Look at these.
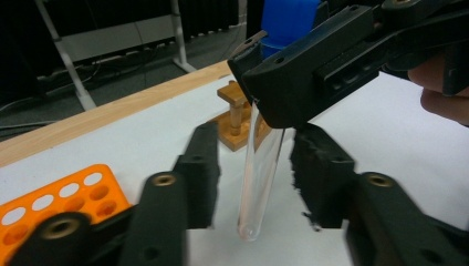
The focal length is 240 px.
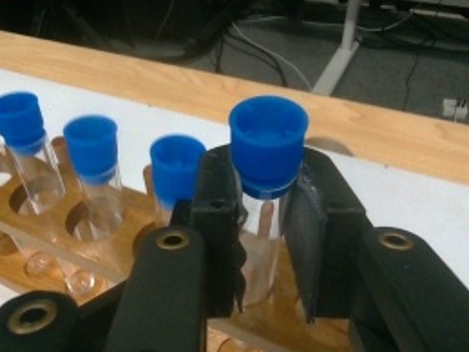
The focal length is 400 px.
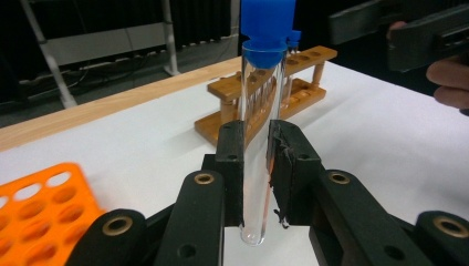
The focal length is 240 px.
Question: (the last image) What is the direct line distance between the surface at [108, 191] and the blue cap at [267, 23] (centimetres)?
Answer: 26.5

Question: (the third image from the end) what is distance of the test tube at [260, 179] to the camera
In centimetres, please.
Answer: 10.9

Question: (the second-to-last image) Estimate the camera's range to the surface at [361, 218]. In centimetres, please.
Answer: 7.3

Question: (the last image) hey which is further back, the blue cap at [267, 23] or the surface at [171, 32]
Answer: surface at [171, 32]

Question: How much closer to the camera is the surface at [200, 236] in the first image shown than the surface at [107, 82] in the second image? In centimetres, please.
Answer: 16.7

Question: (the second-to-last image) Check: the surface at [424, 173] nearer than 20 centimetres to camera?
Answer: no

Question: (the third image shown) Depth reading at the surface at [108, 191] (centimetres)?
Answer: 26.0

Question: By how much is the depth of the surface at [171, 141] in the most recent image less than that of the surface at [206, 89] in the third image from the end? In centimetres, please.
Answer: 14.5

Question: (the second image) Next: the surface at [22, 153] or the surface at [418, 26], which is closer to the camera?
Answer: surface at [22, 153]

